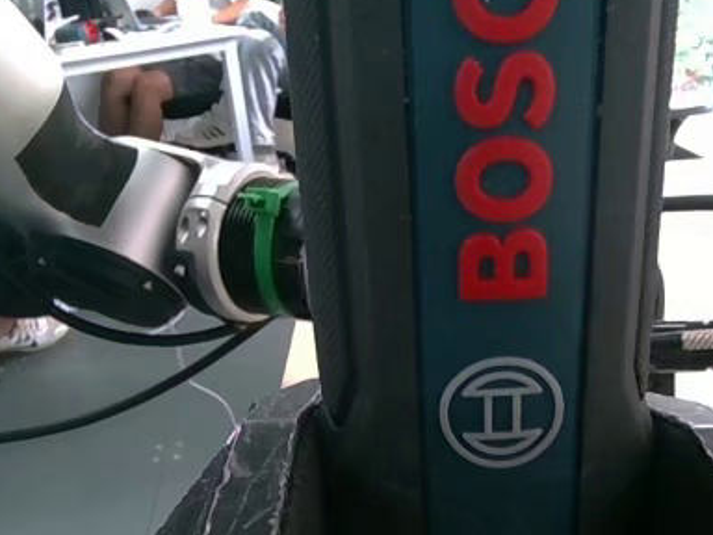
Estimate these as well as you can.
Query: Where along the depth axis is point (201, 498), counting from the camera? Tell me briefly.
Result: Its depth is about 6.9 cm.
Query: What is the depth value of point (669, 25)? Tell me briefly.
Result: Approximately 6.1 cm.
Query: How far is it from point (431, 530) over to point (621, 143)? Tell me briefly.
Result: It's about 4.1 cm.
Query: Distance of point (433, 357) from camera < 10 cm?
Result: Yes.
Query: Under 16 cm from the camera, point (407, 294)?
Result: Yes.
Query: what's the real distance point (483, 236) to point (669, 25)
Tell me briefly.
Result: 2.4 cm or so.
Query: the depth at point (621, 143)? Tell me briefly.
Result: Roughly 6.1 cm.
